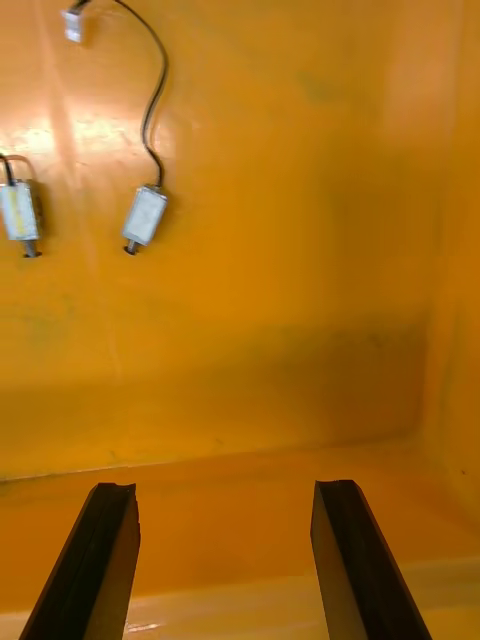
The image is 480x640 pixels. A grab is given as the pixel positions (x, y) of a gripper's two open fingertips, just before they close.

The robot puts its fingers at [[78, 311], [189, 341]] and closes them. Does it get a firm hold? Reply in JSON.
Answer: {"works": false, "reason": "misses"}

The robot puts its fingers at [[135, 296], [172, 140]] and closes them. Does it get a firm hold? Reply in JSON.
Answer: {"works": true}

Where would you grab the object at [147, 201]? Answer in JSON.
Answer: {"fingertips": [[104, 203], [183, 238]]}

